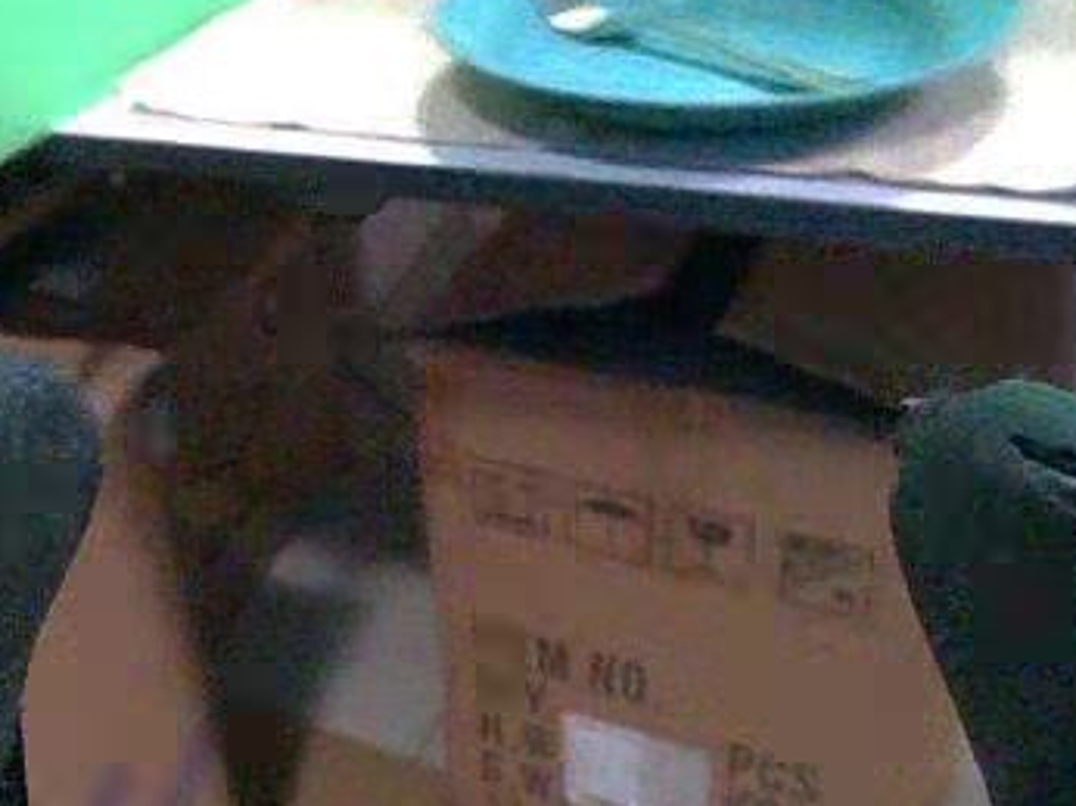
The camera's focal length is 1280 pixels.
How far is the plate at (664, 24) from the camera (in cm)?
48.6
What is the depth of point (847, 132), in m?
0.47
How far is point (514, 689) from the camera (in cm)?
82.5
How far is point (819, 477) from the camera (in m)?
0.63
